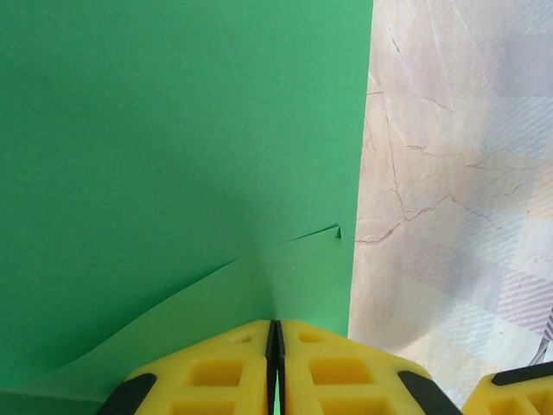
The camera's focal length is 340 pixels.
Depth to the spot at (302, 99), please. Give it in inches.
I'd estimate 3.1 inches.

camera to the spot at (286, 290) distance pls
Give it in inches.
Maybe 3.6 inches.

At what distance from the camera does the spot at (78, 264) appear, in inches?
Roughly 2.3 inches from the viewpoint.

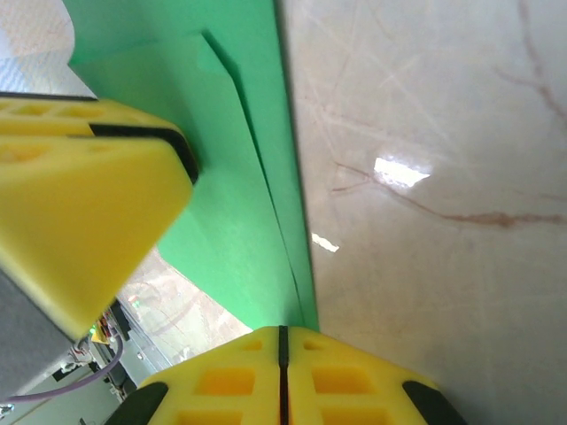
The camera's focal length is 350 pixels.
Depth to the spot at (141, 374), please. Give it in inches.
I'd estimate 19.3 inches.

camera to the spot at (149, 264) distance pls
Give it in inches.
Maybe 7.2 inches.

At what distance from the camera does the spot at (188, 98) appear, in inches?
Roughly 3.0 inches from the viewpoint.

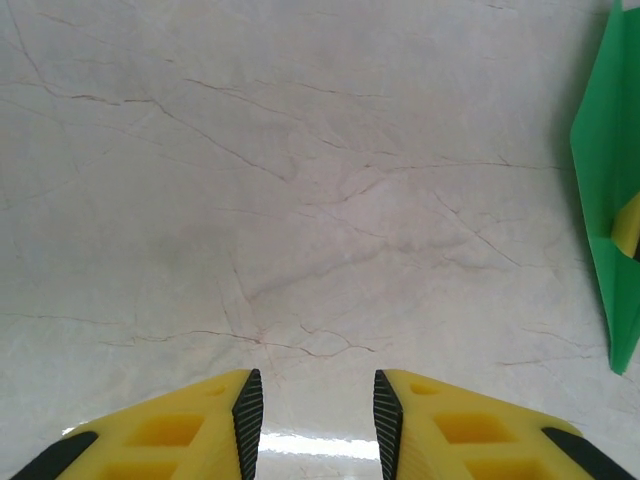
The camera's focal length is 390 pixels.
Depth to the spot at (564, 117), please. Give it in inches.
I'd estimate 8.2 inches.

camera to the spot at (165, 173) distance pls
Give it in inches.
Maybe 6.0 inches.

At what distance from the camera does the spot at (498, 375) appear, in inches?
Roughly 7.6 inches from the viewpoint.

